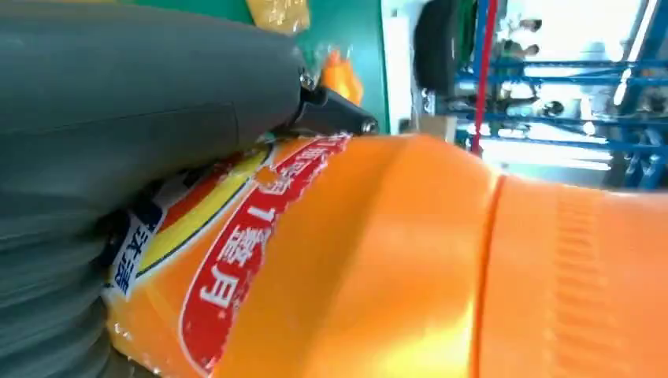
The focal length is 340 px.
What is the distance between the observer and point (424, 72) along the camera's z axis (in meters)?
0.92

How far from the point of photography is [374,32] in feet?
2.19

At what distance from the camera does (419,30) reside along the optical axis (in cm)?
89.2

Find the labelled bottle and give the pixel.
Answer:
(410,261)

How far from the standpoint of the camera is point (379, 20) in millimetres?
680

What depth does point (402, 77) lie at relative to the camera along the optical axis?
822 millimetres

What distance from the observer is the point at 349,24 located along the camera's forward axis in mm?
577

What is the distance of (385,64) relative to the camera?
730mm

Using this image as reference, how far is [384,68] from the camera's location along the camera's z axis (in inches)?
28.64
